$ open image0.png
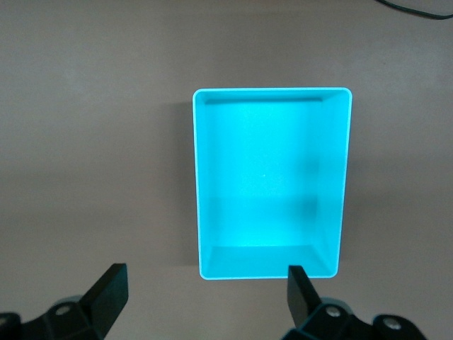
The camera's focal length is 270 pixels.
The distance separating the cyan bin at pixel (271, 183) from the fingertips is 14 in.
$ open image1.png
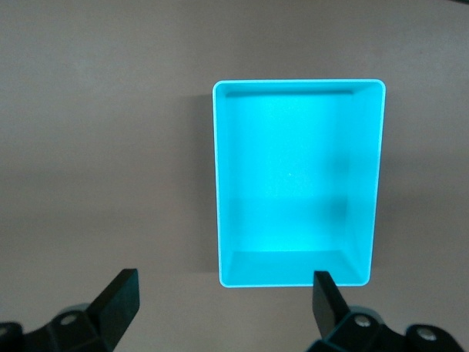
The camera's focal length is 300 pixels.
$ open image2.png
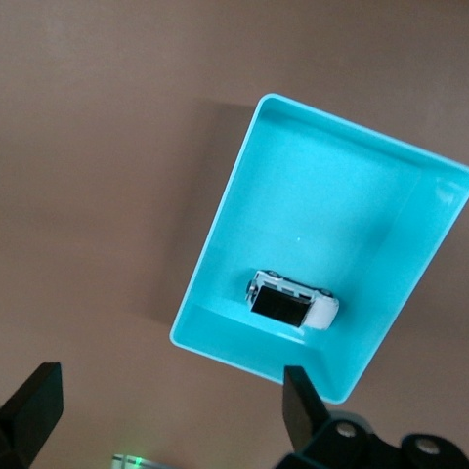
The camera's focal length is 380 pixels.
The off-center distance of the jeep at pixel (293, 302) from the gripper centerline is 5 in right.
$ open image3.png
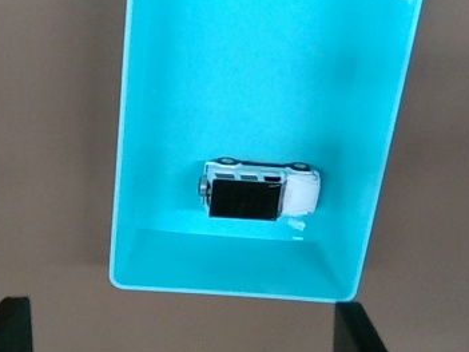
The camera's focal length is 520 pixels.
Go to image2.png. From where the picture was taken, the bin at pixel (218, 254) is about 19 in away.
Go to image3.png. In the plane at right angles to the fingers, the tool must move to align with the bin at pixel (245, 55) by 1 in right and 3 in up.
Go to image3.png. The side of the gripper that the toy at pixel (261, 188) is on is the right.
